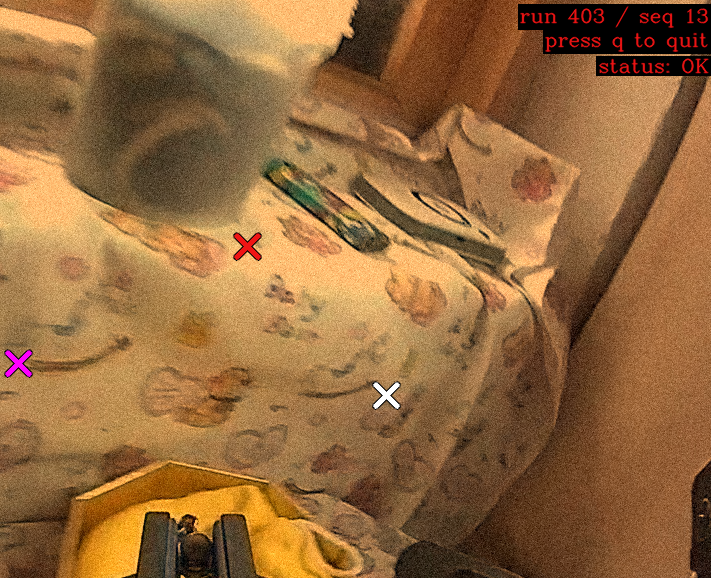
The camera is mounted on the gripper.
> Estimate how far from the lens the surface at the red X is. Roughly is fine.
approximately 23cm
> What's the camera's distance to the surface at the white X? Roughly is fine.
approximately 32cm
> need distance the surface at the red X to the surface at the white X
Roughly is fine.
approximately 13cm
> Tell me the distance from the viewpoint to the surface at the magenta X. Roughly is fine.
approximately 18cm
